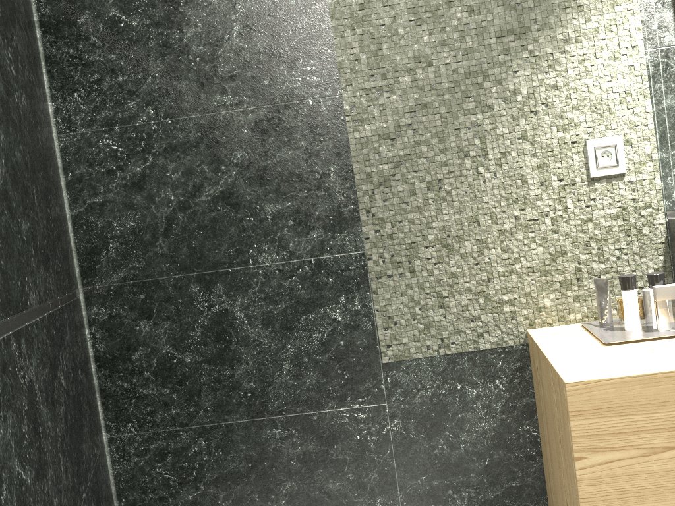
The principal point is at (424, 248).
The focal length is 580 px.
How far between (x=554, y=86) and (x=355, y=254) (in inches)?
35.4

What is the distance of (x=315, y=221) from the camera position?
2.03 m

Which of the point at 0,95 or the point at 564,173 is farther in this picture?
the point at 564,173

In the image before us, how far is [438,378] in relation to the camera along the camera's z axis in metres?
2.04

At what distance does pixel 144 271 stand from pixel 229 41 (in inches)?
34.1

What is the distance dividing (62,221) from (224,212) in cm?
52

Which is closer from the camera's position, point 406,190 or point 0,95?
point 0,95

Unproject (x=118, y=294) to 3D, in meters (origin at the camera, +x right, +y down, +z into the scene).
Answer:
(-1.10, 0.17, 2.07)

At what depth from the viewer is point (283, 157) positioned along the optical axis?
2.02 metres

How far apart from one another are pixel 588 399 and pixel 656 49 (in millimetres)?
1248

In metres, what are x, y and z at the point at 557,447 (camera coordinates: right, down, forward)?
(0.38, 0.56, 1.64)

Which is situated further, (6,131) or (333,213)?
(333,213)

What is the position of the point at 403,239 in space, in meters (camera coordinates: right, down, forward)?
(-0.07, -0.03, 2.02)

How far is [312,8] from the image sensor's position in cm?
199

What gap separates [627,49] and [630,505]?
1429 millimetres

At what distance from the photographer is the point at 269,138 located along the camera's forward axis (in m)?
2.02

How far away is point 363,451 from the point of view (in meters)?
2.07

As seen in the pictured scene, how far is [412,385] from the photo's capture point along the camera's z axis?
80.6 inches

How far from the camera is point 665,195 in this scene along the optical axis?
1981 millimetres

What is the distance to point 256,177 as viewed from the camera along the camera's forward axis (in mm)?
2026

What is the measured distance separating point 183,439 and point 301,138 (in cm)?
117
